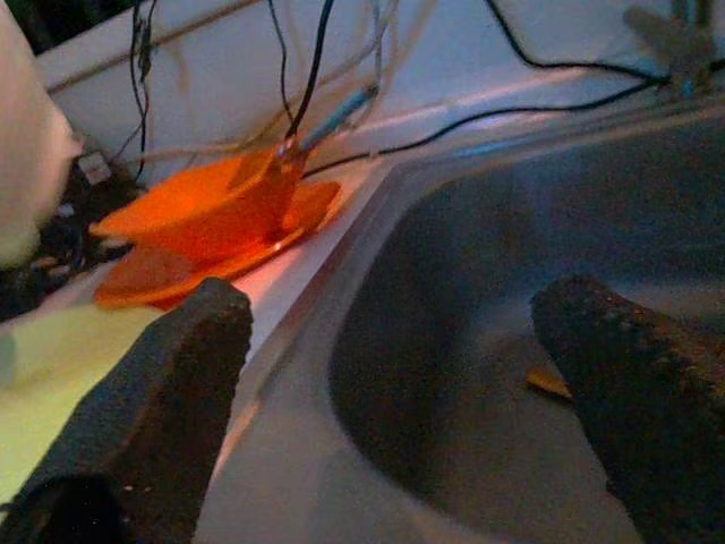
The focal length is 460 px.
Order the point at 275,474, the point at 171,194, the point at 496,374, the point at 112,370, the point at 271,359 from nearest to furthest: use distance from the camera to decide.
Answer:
the point at 112,370, the point at 275,474, the point at 271,359, the point at 496,374, the point at 171,194

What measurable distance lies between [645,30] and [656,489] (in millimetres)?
406

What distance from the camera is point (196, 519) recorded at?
2.90 inches

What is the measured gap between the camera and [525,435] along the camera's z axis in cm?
33.5

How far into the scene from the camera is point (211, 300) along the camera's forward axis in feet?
0.288

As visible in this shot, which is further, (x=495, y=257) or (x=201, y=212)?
(x=495, y=257)

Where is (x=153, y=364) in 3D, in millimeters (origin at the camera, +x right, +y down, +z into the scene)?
(-31, 15, 67)

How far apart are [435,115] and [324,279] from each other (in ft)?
0.945

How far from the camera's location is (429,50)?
18.92 inches

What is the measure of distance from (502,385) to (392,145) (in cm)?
29.6

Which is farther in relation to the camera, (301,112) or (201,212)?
(301,112)

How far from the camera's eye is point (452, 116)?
1.640 feet

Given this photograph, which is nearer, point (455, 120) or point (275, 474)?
point (275, 474)

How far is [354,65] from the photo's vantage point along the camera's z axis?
0.501 m

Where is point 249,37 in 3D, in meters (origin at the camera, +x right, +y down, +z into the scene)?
(-0.128, -0.257, 0.510)

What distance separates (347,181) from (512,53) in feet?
0.692

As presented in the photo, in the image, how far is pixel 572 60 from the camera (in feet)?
1.438

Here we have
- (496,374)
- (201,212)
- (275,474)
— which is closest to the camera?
(275,474)

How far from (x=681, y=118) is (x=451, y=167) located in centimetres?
18.5

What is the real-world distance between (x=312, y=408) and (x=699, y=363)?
153mm

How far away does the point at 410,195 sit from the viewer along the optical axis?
40.5cm

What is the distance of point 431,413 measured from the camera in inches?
13.77

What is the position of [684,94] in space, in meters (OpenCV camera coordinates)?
(0.275, -0.147, 0.388)
